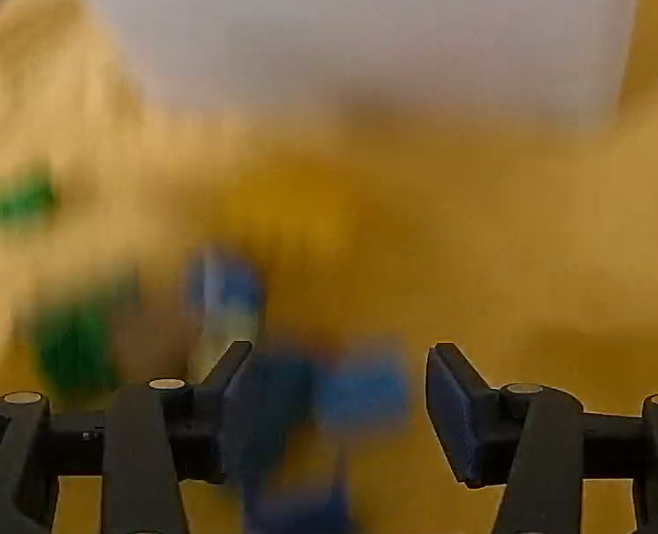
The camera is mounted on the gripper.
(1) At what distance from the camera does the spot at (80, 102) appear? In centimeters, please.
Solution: 36 centimeters
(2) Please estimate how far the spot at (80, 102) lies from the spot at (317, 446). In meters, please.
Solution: 0.25 meters
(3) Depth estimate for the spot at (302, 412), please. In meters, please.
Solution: 0.23 meters
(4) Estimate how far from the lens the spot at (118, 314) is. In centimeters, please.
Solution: 24 centimeters
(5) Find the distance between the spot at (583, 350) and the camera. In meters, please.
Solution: 0.23 meters
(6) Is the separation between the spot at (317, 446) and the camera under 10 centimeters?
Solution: no
